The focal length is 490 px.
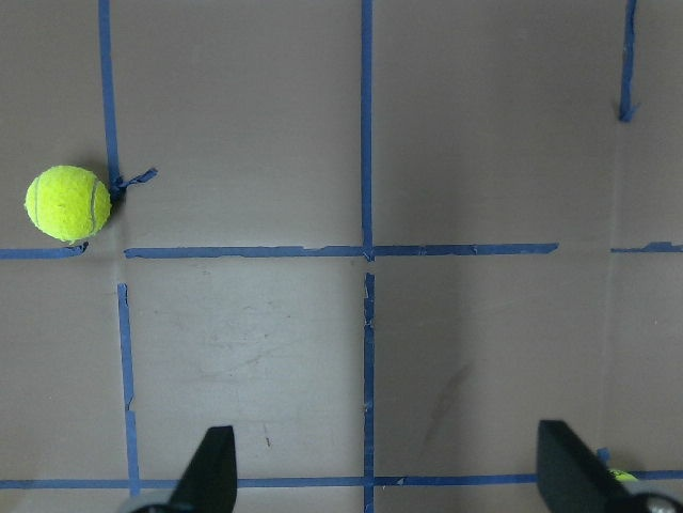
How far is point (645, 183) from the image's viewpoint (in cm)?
47.6

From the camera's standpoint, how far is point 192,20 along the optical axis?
452 mm

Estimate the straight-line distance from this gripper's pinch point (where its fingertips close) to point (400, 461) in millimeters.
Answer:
384

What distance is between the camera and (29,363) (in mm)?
493

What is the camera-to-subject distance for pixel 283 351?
49.4cm

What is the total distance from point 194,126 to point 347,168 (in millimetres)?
149

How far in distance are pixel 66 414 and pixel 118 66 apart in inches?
13.64

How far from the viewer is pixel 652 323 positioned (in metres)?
0.494

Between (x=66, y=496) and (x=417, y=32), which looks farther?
(x=66, y=496)

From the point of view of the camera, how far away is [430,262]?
1.586 ft

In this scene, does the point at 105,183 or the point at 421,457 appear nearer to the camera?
the point at 105,183

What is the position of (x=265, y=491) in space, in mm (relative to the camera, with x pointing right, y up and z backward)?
(-84, -245, -513)

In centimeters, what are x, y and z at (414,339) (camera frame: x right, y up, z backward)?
(6.8, -8.4, -49.3)

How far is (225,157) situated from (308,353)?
0.679ft

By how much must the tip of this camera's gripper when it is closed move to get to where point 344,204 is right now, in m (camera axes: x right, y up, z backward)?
(-0.014, 0.107, -0.315)

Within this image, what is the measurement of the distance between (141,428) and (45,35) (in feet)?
1.271

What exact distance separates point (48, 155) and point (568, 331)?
533mm

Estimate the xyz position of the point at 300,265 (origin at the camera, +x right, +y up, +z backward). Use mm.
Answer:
(-45, -10, -483)

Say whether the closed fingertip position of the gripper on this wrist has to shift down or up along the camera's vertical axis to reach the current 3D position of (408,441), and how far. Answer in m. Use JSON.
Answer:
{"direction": "down", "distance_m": 0.133}

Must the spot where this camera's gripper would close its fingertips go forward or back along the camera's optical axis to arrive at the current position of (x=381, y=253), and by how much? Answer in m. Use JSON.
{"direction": "forward", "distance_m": 0.321}

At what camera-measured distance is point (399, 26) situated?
45.5 cm

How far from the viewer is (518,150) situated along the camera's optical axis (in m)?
0.470

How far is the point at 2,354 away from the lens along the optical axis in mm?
491

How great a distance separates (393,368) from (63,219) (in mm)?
330
